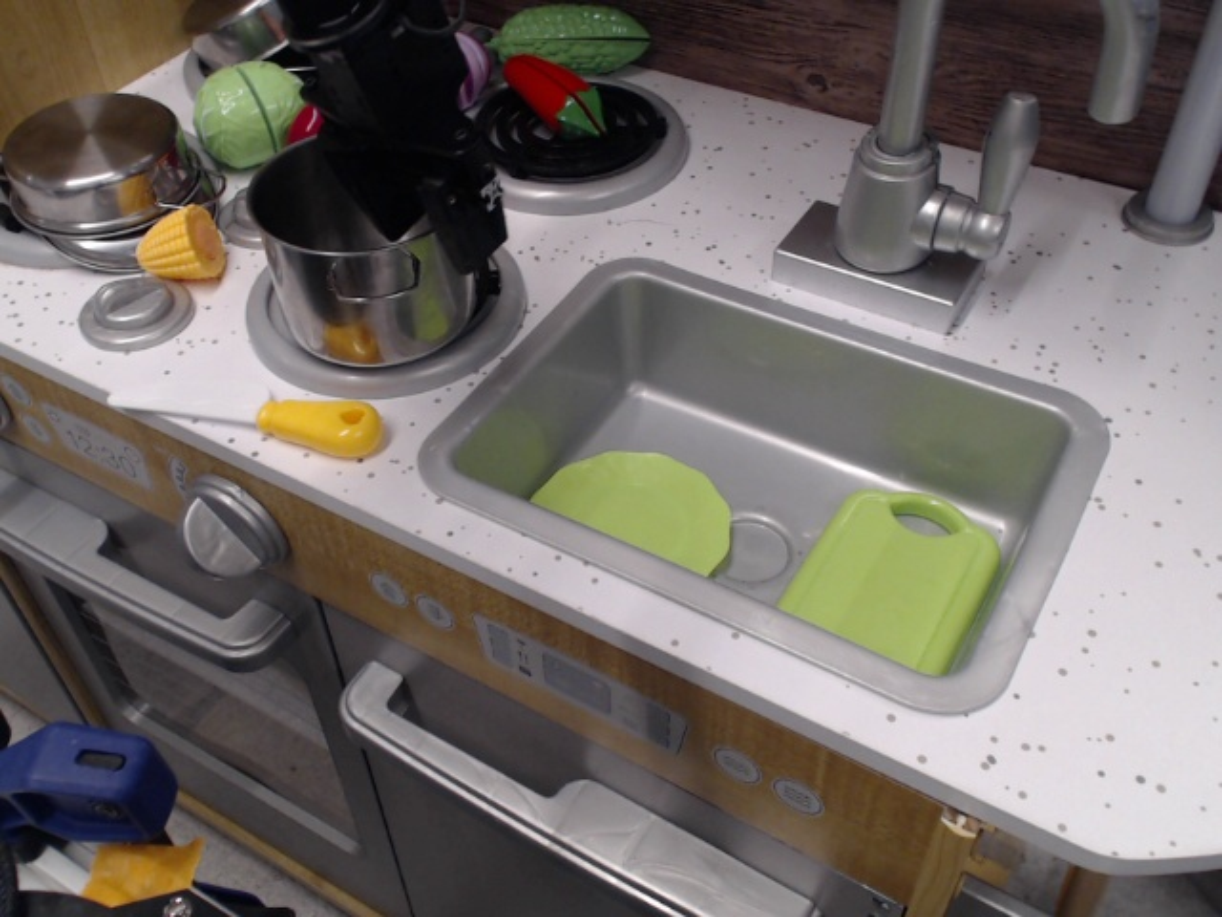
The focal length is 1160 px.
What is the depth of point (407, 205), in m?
0.501
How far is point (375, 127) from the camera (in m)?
0.429
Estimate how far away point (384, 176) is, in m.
0.485
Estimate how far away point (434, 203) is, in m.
0.436
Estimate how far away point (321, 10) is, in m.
0.396
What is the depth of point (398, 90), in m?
0.425
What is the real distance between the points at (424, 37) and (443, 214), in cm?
6.4
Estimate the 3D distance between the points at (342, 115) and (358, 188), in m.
0.041
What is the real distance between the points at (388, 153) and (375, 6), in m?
0.067
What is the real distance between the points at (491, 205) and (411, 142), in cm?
3.7
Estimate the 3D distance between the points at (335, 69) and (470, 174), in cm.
6.0
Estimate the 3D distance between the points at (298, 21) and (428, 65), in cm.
5.1
